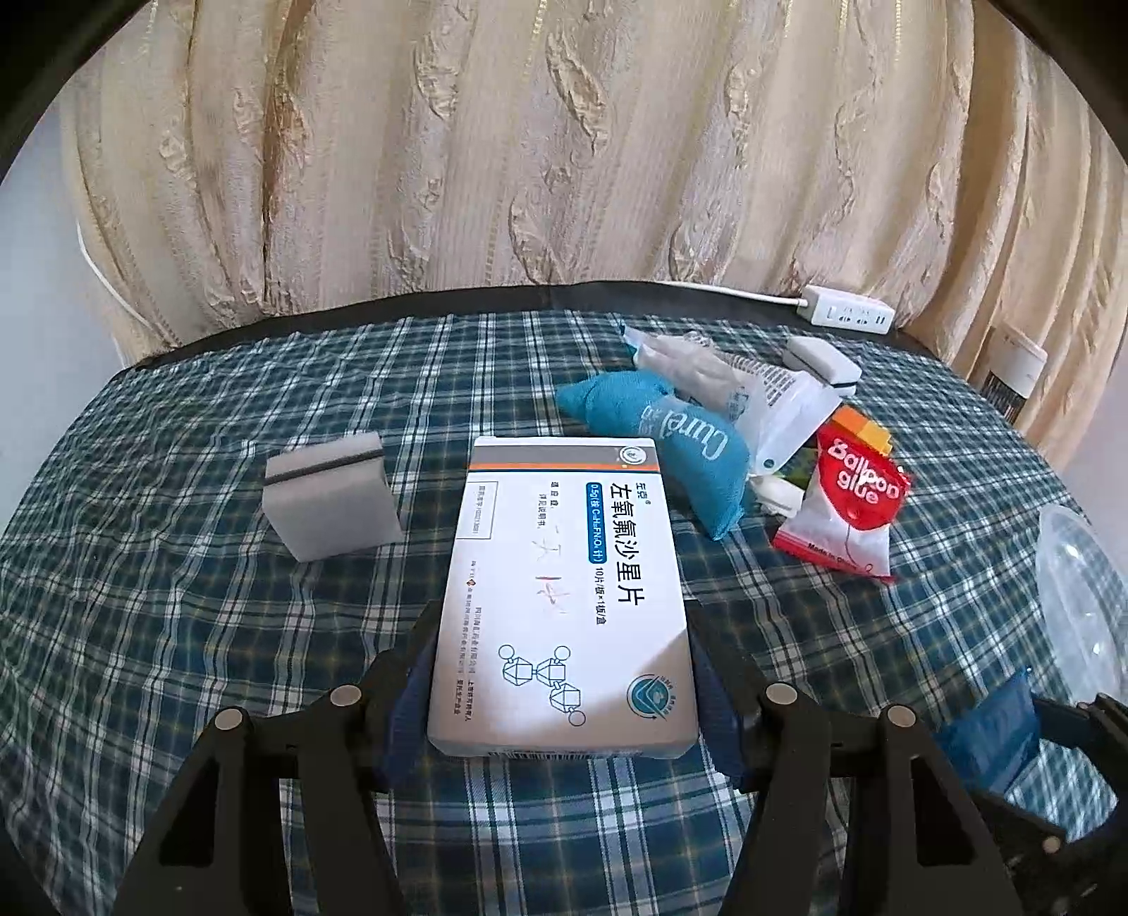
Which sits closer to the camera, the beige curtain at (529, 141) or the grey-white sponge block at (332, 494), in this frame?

The grey-white sponge block

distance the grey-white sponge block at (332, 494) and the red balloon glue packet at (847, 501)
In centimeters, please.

22.9 cm

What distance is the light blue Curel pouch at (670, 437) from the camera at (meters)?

0.189 m

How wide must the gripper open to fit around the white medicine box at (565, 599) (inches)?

2.5 in

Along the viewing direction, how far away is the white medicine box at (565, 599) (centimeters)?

10.9 cm

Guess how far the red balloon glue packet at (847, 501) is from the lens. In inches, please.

7.2 in

